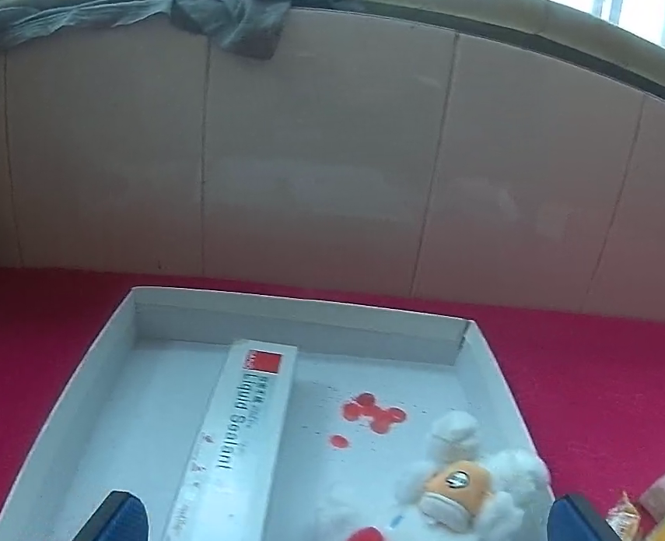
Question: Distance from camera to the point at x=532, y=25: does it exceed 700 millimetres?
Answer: No

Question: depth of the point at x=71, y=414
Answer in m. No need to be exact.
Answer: About 0.23 metres

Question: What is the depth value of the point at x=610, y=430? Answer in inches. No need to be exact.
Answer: About 12 inches

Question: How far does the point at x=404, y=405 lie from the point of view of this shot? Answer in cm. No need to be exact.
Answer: About 31 centimetres

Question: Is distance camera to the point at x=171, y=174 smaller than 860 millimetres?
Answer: Yes

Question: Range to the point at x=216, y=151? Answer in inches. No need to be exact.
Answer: About 15 inches

